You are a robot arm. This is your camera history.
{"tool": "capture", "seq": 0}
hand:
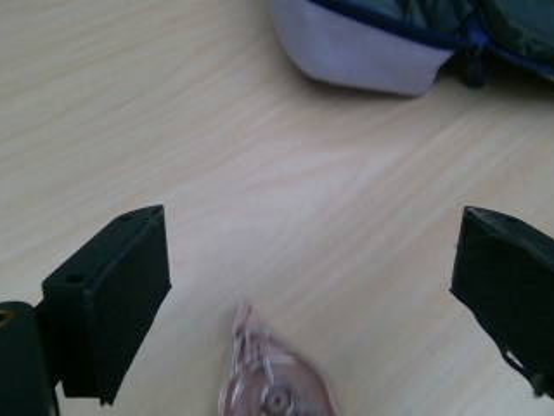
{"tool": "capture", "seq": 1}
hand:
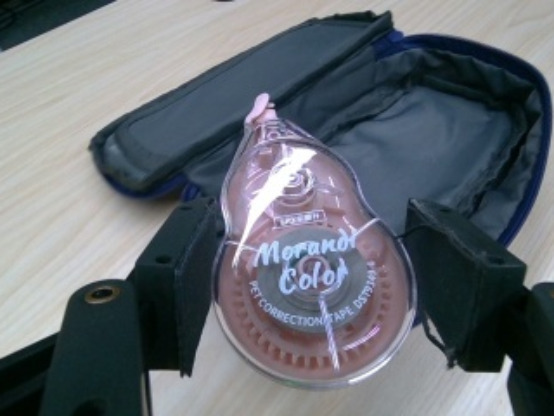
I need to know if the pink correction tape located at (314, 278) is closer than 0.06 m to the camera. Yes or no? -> no
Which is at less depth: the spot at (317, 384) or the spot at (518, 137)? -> the spot at (317, 384)
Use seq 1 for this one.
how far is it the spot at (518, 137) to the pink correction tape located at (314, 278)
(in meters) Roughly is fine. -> 0.20 m
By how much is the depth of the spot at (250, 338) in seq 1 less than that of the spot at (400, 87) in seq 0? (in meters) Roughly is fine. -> 0.13 m
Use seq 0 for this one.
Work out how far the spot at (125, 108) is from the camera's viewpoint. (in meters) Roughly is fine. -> 0.23 m
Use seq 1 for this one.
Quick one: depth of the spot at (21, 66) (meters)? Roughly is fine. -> 0.34 m
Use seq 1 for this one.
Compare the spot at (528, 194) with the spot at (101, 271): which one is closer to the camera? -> the spot at (528, 194)
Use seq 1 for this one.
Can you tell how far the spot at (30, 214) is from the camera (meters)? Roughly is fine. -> 0.24 m
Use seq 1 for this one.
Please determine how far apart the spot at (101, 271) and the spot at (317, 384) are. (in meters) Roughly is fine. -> 0.17 m
